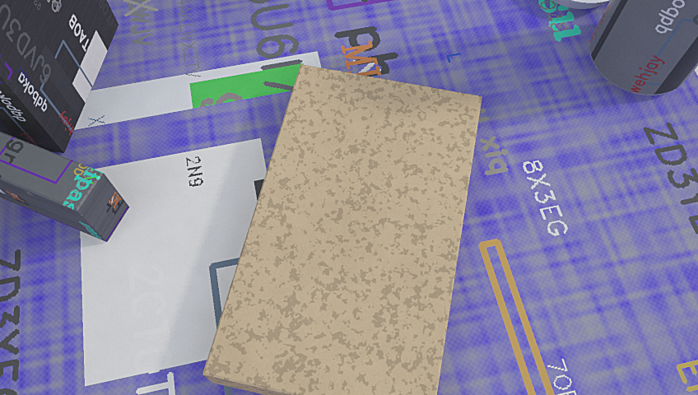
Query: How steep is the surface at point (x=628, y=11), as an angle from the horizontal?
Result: Around 90°
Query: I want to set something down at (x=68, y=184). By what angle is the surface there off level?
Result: Around 0°
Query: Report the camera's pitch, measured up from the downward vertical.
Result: Around 26°
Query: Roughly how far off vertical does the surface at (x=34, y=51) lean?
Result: Around 0°
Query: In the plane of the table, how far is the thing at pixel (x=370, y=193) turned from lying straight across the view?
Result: Around 78°
